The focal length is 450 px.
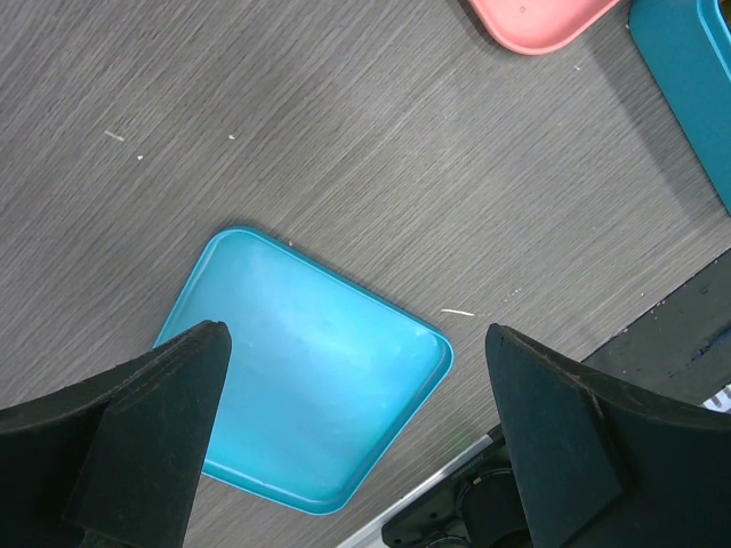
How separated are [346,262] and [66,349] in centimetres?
20.0

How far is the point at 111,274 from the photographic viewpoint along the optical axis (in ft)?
0.94

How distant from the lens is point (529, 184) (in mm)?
286

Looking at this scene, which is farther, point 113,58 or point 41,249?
point 41,249

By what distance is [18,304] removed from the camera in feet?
0.94

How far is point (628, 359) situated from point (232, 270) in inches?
11.68

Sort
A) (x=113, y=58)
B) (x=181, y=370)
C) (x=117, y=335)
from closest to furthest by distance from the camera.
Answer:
(x=181, y=370)
(x=113, y=58)
(x=117, y=335)

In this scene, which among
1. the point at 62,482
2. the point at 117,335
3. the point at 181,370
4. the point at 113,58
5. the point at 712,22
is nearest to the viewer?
the point at 62,482

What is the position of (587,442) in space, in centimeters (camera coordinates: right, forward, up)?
(4.2, 8.4, -3.1)

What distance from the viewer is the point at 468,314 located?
1.035ft

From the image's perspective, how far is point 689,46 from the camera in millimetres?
228

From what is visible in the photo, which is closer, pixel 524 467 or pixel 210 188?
pixel 524 467

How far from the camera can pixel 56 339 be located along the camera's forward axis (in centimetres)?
29.9

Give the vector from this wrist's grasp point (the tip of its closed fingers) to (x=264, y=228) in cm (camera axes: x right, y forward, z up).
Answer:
(-6.1, 13.4, 4.8)

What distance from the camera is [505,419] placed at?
0.13m

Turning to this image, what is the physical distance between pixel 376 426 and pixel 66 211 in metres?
0.26

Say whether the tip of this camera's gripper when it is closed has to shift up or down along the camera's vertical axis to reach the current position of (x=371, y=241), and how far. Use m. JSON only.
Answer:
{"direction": "up", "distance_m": 0.041}

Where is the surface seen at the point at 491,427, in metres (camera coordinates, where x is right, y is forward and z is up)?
(0.099, 0.353, -0.119)

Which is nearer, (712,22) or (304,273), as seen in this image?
(712,22)

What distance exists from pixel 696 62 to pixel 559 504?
9.76 inches

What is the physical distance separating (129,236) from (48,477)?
0.799ft

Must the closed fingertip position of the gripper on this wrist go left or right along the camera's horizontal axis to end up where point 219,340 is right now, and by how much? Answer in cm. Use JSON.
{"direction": "left", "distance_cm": 4.3}

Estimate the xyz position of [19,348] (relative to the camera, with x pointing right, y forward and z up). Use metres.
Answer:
(-0.234, 0.299, -0.049)

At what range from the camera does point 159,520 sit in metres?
0.10

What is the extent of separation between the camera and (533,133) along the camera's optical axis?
0.901 ft

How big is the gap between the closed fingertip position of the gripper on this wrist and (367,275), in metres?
0.15

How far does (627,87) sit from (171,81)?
0.880 feet
